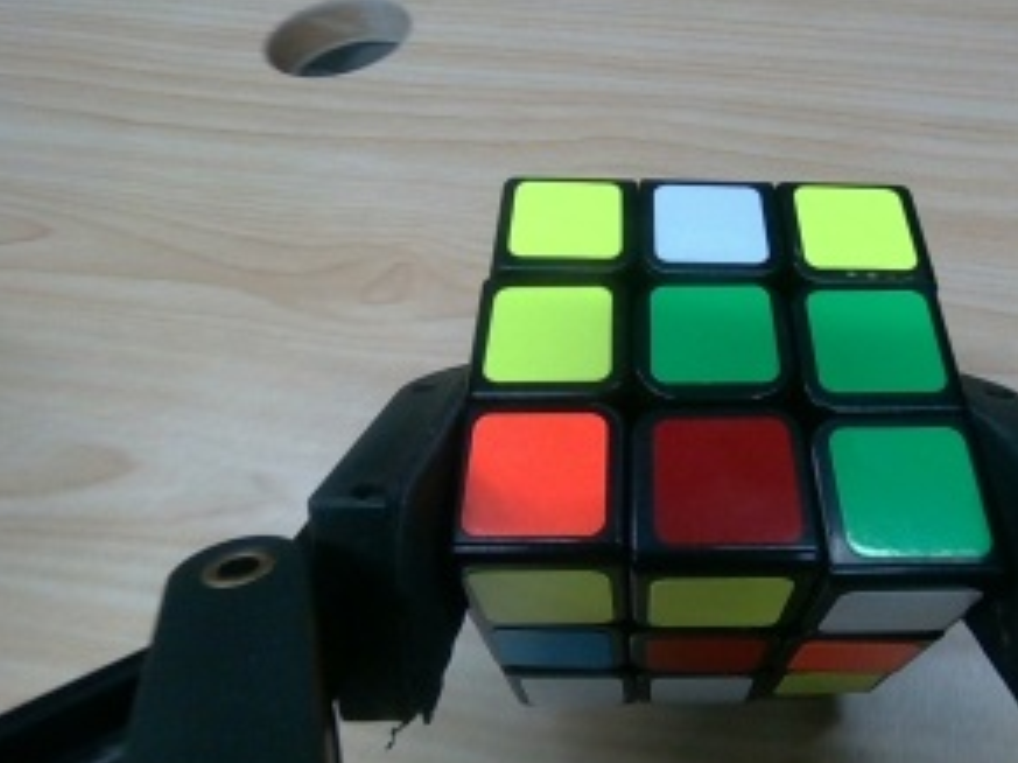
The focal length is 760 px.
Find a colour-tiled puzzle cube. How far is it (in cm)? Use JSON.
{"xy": [725, 533], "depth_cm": 6.9}
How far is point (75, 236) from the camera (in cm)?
20.7
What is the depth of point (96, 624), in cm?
14.3
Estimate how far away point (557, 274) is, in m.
0.084
